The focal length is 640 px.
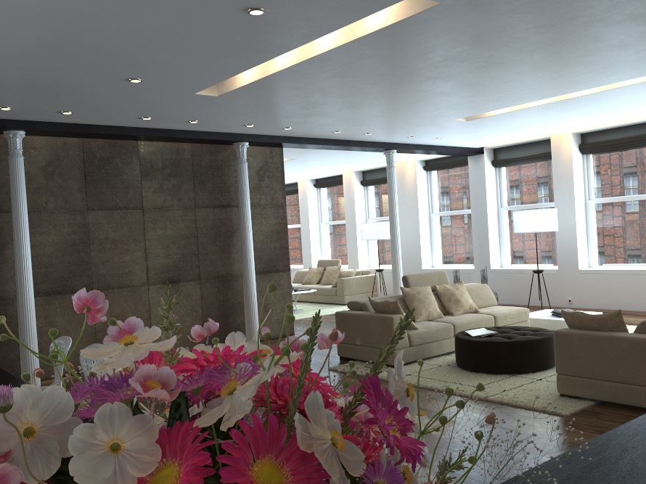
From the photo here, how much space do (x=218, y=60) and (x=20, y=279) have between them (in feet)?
12.3

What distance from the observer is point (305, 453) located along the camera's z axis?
1.33ft

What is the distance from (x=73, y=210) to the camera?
795 centimetres

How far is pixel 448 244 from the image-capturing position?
13.5 m

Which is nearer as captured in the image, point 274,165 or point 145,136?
point 145,136

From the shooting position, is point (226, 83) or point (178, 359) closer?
point (178, 359)

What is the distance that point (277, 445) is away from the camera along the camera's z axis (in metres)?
0.40

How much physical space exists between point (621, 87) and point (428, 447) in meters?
5.03

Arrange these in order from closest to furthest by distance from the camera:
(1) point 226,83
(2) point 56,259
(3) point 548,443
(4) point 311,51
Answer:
(3) point 548,443
(4) point 311,51
(1) point 226,83
(2) point 56,259

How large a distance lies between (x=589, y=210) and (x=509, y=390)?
6282 mm

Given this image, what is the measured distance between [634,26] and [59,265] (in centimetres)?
659

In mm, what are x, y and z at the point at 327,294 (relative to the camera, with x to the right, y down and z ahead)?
(104, 1147, 13929)

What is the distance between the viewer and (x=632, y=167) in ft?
34.2

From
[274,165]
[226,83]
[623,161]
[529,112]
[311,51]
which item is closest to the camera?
[311,51]

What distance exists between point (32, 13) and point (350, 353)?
16.2ft

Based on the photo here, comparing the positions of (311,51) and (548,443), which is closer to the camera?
(548,443)

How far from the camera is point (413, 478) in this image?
54 cm

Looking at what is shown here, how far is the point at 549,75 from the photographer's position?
254 inches

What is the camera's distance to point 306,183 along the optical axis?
55.0 ft

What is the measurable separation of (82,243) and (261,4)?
194 inches

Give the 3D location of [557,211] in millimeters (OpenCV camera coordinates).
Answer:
(3783, -493, 10317)

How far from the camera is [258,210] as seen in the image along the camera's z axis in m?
9.59

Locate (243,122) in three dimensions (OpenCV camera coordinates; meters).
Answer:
(-1.00, -1.50, 8.11)
